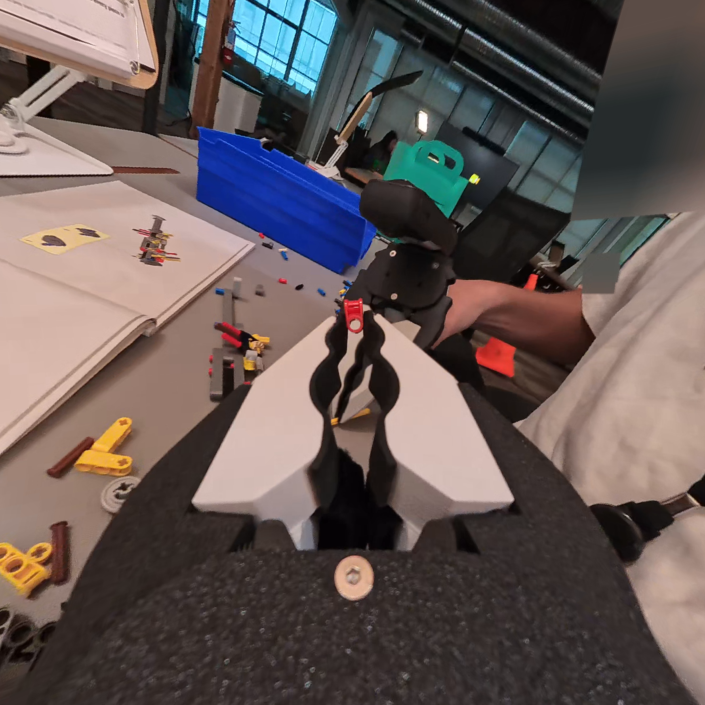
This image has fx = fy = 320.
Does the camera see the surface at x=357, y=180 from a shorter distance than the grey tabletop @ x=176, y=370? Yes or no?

No.

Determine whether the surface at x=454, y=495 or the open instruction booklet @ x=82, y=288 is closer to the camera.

The surface at x=454, y=495.

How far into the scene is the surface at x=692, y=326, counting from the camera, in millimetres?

222 mm.

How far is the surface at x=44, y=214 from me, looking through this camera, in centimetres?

32 cm.

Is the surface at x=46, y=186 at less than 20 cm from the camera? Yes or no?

No.

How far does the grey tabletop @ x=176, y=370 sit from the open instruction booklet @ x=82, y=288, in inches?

4 in.

